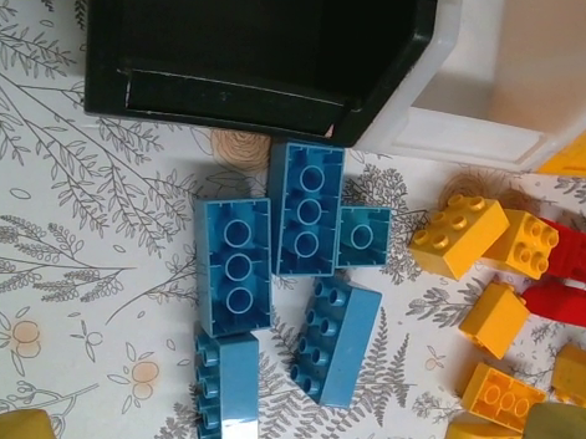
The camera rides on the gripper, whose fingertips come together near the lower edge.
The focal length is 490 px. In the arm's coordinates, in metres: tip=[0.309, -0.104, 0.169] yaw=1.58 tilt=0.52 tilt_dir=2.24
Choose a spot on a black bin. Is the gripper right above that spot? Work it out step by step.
Black bin: at (250, 26)
Spot straight below the gripper: (151, 282)
Error right in the picture ≈ 0.050 m
Error up in the picture ≈ 0.121 m
Picture right, in the arm's axes = (cos(yaw), sin(yaw)) = (cos(1.58), sin(1.58)) = (-0.009, 1.000)
Picture up, in the arm's axes = (-sin(yaw), cos(yaw)) = (-1.000, -0.009)
Move = error right * picture right + error up * picture up = 0.050 * (-0.009, 1.000) + 0.121 * (-1.000, -0.009) = (-0.121, 0.049) m
Target = tip + move = (0.309, -0.104) + (-0.121, 0.049) = (0.188, -0.055) m
Length of the move = sqrt((-0.121)^2 + 0.049^2) = 0.131 m
Lined up (within 0.02 m)? 0.131 >= 0.02, so no
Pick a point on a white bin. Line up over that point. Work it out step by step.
White bin: at (524, 64)
Spot straight below the gripper: (151, 282)
Error right in the picture ≈ 0.209 m
Error up in the picture ≈ 0.112 m
Picture right, in the arm's axes = (cos(yaw), sin(yaw)) = (cos(1.58), sin(1.58)) = (-0.009, 1.000)
Picture up, in the arm's axes = (-sin(yaw), cos(yaw)) = (-1.000, -0.009)
Move = error right * picture right + error up * picture up = 0.209 * (-0.009, 1.000) + 0.112 * (-1.000, -0.009) = (-0.114, 0.208) m
Target = tip + move = (0.309, -0.104) + (-0.114, 0.208) = (0.195, 0.104) m
Length of the move = sqrt((-0.114)^2 + 0.208^2) = 0.237 m
Lined up before moving (within 0.02 m)? 0.237 >= 0.02, so no
